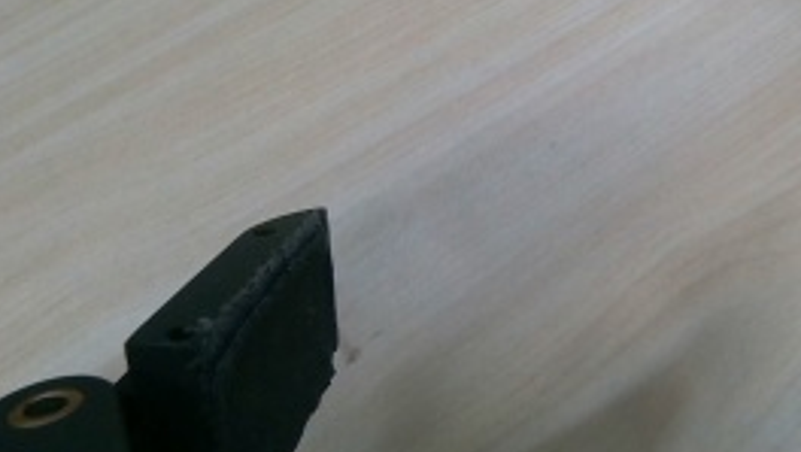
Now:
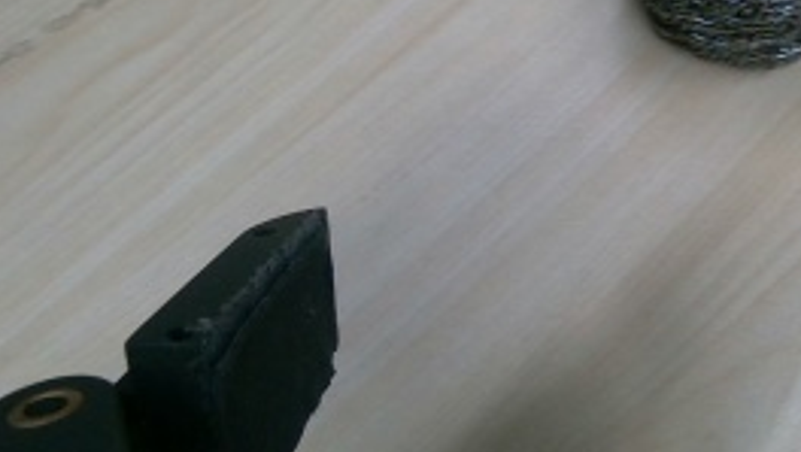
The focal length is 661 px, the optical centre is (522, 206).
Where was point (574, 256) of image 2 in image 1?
[683, 78]
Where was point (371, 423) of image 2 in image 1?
[463, 198]
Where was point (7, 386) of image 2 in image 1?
[110, 117]
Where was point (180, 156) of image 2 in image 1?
out of view
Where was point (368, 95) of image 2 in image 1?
out of view
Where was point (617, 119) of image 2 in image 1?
out of view
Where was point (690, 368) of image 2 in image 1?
[792, 194]
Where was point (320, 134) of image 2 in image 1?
out of view
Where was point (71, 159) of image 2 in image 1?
out of view
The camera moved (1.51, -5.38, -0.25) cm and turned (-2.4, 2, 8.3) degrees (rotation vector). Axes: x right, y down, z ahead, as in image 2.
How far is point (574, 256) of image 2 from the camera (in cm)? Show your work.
Same point in image 1: (683, 78)
Lens distortion: small
With the camera's turn undone = (683, 78) rotated by (2.4, -2, -8.3) degrees = (638, 30)
Shift in y = 30 - 256 = -226 px
Pixels from centre = 30 - 206 = -176 px
Depth = (focal length · move down - pixels from centre · move ahead) / shift = (661 · (-5.38) - (-176) · (-0.25)) / (-226) = (-3556.18 - 44) / (-226) = -3600.18 / (-226) = 15.9 cm
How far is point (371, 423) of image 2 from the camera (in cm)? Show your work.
Same point in image 1: (463, 198)
Lens distortion: small
With the camera's turn undone = (463, 198) rotated by (2.4, -2, -8.3) degrees = (437, 181)
Shift in y = 181 - 423 = -242 px
Pixels from centre = 181 - 206 = -25 px
Depth = (focal length · move down - pixels from centre · move ahead) / shift = (661 · (-5.38) - (-25) · (-0.25)) / (-242) = (-3556.18 - 6.25) / (-242) = -3562.43 / (-242) = 14.7 cm
